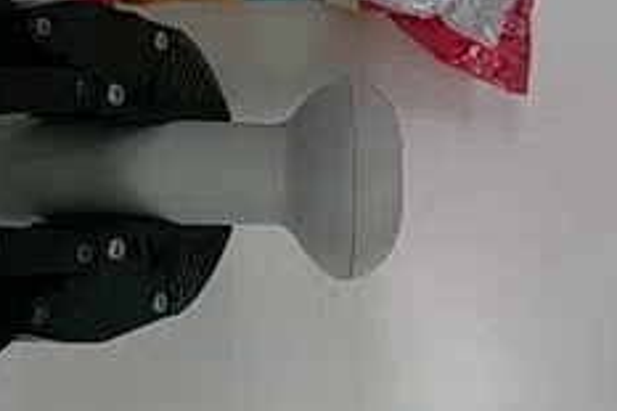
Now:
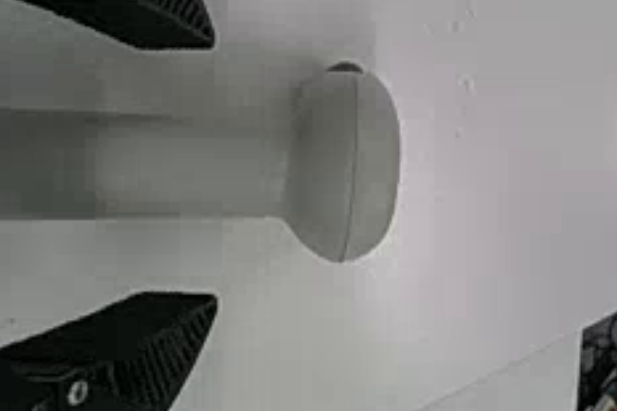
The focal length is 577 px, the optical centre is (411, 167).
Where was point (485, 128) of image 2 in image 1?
[575, 281]
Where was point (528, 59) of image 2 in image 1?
[601, 224]
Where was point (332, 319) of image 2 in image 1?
out of view
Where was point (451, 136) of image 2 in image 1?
[549, 290]
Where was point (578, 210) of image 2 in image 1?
out of view
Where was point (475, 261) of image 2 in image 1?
[579, 394]
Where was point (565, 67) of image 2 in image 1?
out of view
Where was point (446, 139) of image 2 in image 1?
[545, 292]
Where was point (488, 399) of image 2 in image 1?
out of view
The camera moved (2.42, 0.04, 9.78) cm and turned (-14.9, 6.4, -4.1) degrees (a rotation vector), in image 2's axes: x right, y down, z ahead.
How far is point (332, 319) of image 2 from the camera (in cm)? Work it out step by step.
Same point in image 1: out of view, so can't triangulate
Depth ≈ 27.2 cm
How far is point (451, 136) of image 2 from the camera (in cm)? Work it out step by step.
Same point in image 1: (549, 290)
Lens distortion: small
Corrected for the turn = (549, 290) rotated by (14.9, -6.4, 4.1) degrees = (476, 144)
Parallax in x = 476 - 451 = 25 px
Pixels from centre = 476 - 411 = 65 px
Depth = (focal length * move right - pixels from centre * move ahead) / parallax = (577 * 2.42 - 65 * 9.78) / 25 = (1396.34 - 635.7) / 25 = 760.64 / 25 = 30.4 cm
